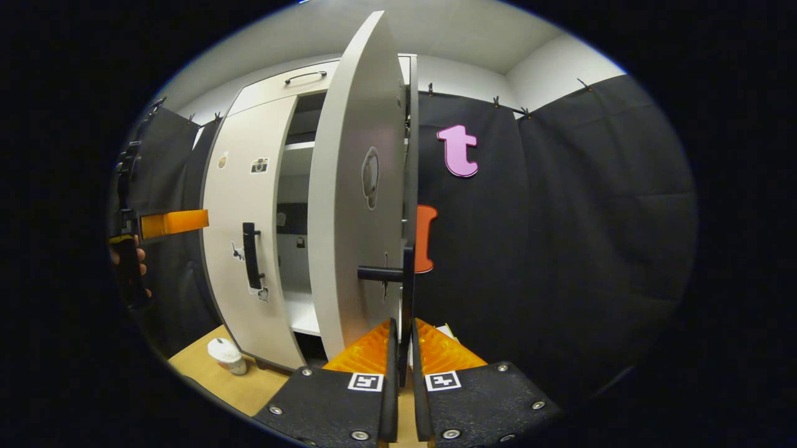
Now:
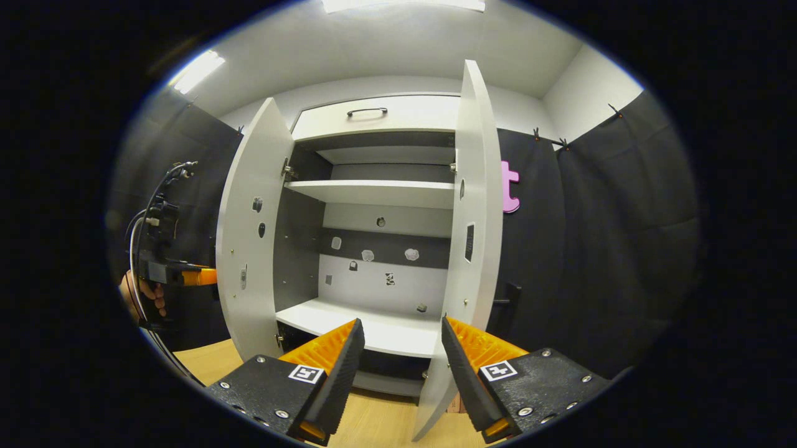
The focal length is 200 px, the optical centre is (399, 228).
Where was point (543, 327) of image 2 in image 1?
[513, 298]
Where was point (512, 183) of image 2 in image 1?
[469, 147]
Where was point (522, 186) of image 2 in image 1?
[480, 150]
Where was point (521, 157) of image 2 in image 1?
[479, 122]
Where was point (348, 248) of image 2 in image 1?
[294, 223]
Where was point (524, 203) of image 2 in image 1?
[483, 167]
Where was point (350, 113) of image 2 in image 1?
[288, 80]
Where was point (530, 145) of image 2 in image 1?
[489, 112]
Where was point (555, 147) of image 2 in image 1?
[516, 115]
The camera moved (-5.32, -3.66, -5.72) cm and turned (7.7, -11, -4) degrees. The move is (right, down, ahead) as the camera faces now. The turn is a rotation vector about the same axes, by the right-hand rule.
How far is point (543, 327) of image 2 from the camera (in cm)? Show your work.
In image 1: (513, 298)
Lens distortion: too large to triangulate
Depth ~ 70.0 cm
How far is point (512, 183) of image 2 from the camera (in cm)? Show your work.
In image 1: (469, 147)
Lens distortion: too large to triangulate
Depth ~ 88.3 cm
